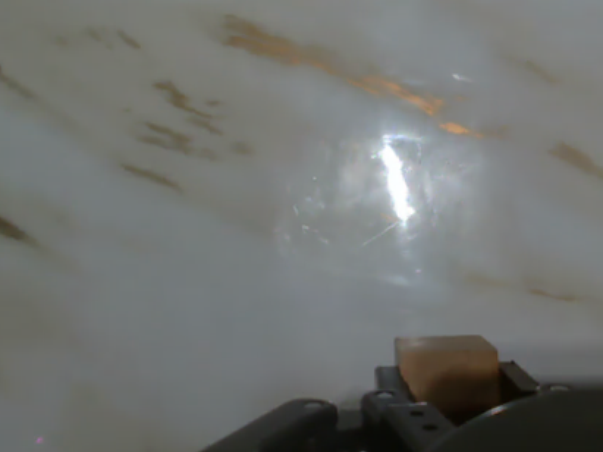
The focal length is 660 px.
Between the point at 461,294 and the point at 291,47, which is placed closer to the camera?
the point at 461,294

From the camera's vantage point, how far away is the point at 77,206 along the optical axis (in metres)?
0.301

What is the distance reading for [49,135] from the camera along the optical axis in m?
0.306

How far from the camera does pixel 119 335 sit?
292mm

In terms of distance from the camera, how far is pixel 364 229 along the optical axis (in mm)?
277

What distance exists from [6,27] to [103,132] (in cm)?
7.0

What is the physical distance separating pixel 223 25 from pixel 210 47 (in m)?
0.011

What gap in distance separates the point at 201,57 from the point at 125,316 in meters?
0.118

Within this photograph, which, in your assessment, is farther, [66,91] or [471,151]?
[66,91]

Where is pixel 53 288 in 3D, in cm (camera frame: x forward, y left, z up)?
(30.0, 10.9, -2.7)

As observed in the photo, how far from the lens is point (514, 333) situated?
0.862ft

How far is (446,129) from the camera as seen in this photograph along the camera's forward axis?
0.274 metres

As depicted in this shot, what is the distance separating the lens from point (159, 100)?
0.977ft

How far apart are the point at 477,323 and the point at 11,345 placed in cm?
20.3

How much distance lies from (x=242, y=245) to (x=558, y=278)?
0.131m

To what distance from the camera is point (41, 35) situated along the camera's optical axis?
1.018 ft

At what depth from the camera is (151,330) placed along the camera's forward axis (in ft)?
0.951

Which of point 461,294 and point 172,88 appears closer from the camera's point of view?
point 461,294

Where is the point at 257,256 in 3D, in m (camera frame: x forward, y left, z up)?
(0.284, 0.019, -0.013)

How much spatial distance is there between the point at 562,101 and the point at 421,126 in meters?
0.058

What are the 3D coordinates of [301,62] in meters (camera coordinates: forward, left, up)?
(0.288, 0.000, 0.071)
